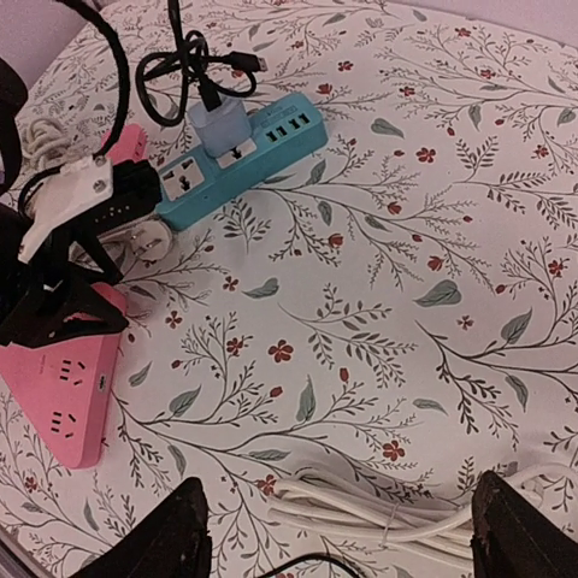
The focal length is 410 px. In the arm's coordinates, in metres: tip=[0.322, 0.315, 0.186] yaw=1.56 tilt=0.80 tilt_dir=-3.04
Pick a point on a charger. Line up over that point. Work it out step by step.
Charger: pixel (222, 121)
Going straight down, the gripper lands at: (370, 459)
Error right in the picture: about -0.097 m
Error up in the picture: about 0.238 m
Picture right, in the arm's axes = (cos(yaw), sin(yaw)) = (cos(1.56), sin(1.56)) = (0.011, 1.000)
Picture up, in the arm's axes = (-sin(yaw), cos(yaw)) = (-1.000, 0.011)
Move = error right * picture right + error up * picture up = -0.097 * (0.011, 1.000) + 0.238 * (-1.000, 0.011) = (-0.239, -0.094) m
Target = tip + move = (0.322, 0.315) + (-0.239, -0.094) = (0.083, 0.221) m
Distance to move = sqrt((-0.239)^2 + (-0.094)^2) = 0.257 m
Lined up already (within 0.02 m)? 0.257 >= 0.02, so no
